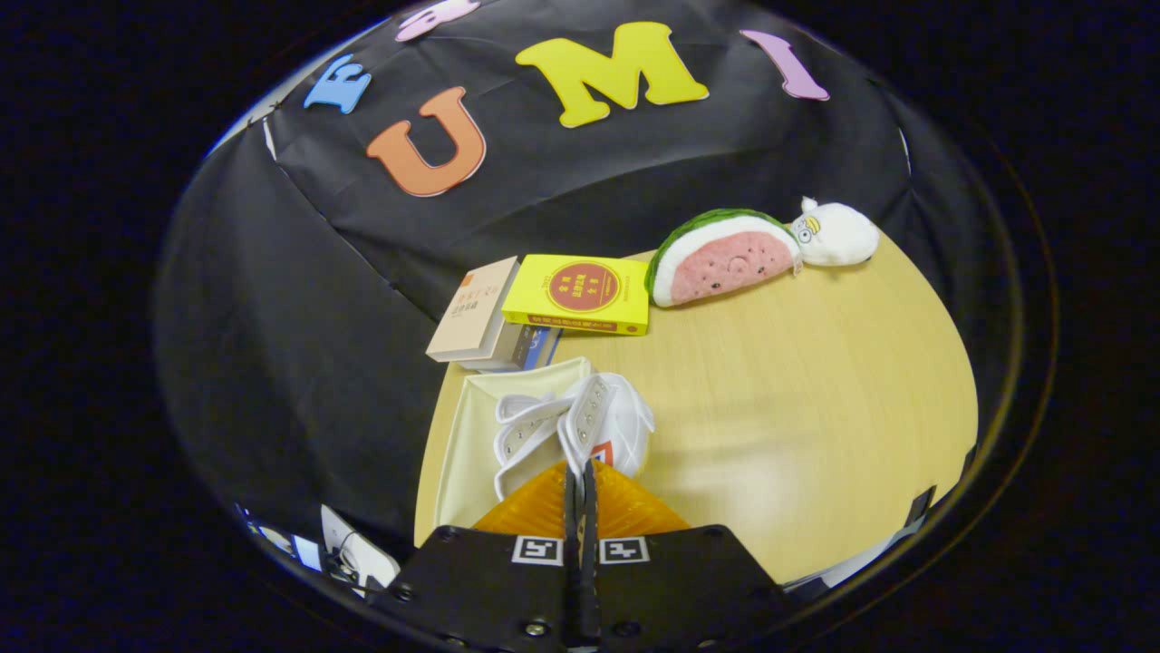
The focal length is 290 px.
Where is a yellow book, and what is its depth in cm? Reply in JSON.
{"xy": [582, 293], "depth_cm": 53.7}
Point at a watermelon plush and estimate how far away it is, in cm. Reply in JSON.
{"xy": [730, 248], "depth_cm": 42.9}
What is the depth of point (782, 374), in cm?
37.0
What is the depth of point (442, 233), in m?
0.729
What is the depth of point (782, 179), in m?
0.535
